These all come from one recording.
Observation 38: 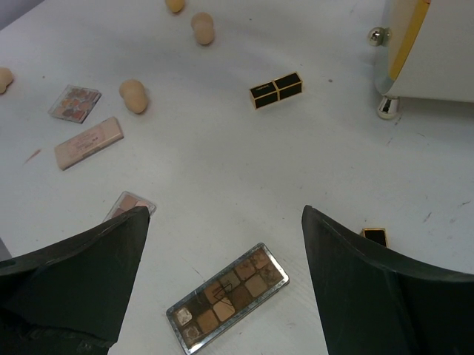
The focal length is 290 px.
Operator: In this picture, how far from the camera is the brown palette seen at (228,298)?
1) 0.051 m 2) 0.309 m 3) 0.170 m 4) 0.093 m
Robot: 2
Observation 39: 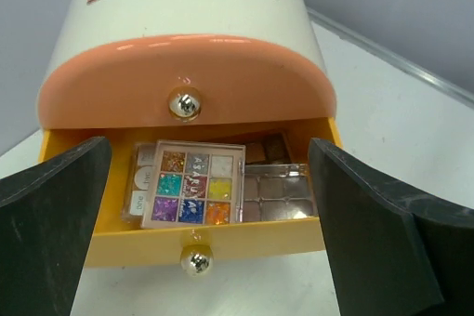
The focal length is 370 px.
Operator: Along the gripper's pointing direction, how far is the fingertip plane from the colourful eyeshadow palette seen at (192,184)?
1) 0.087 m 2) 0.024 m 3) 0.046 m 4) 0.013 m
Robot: 3
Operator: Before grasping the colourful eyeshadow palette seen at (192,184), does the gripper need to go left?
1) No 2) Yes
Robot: 2
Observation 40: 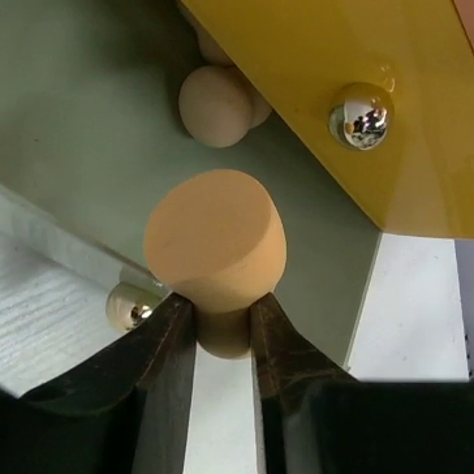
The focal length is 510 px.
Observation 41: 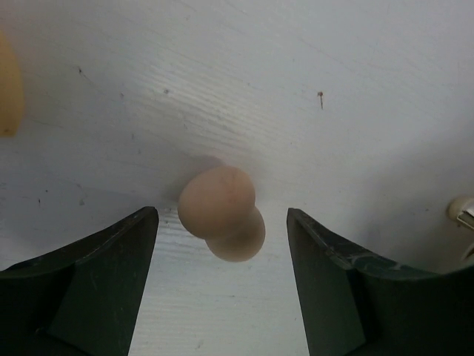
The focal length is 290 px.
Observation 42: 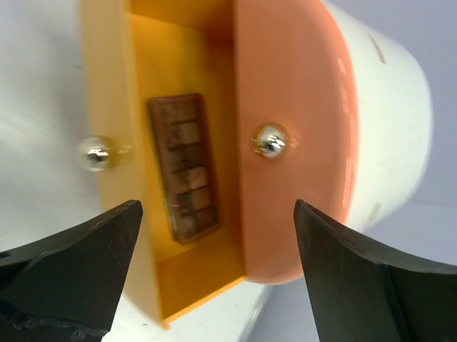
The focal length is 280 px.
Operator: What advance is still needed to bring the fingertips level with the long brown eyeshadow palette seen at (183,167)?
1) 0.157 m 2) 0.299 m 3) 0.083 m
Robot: 3
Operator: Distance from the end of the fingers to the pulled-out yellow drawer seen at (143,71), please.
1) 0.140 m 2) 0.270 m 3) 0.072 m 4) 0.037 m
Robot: 1
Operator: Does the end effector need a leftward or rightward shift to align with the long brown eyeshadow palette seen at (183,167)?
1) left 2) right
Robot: 1
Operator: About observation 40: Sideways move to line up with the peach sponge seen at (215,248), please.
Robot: left: 0.001 m
